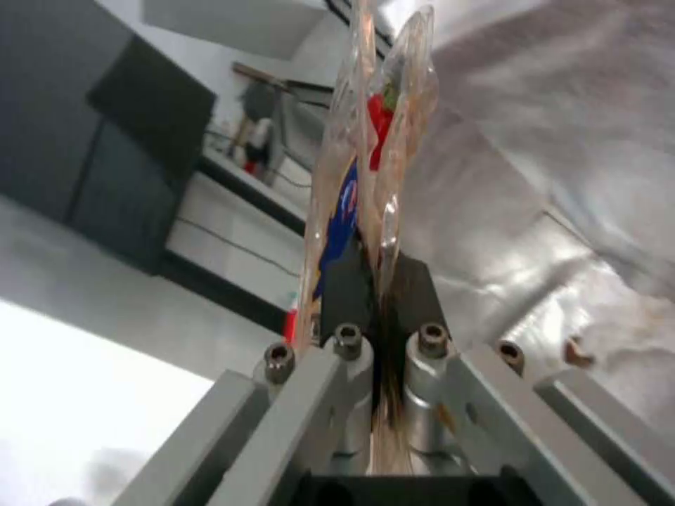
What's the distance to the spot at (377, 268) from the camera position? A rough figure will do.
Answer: Around 12 cm.
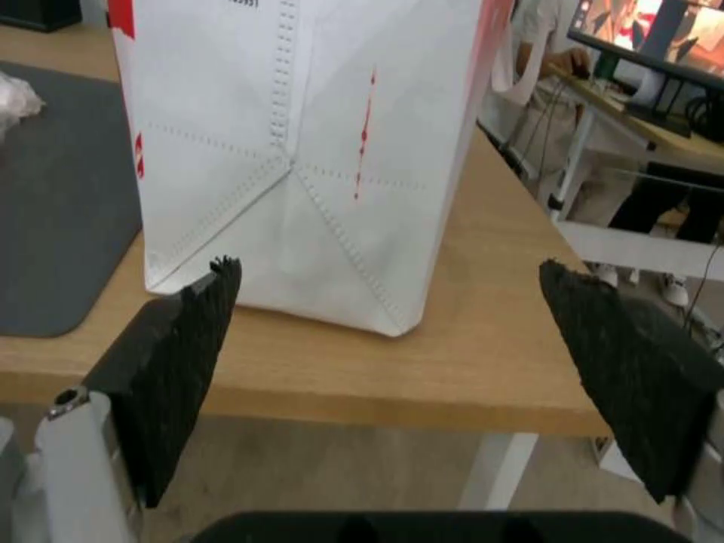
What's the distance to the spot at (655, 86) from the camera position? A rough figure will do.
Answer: Around 107 cm.
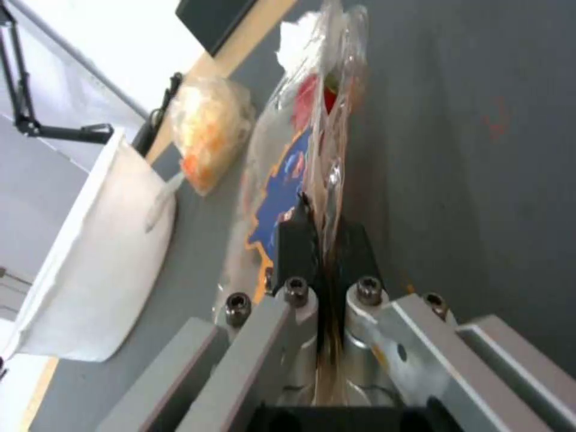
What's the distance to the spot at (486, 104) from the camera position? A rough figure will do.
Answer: Around 14 cm.
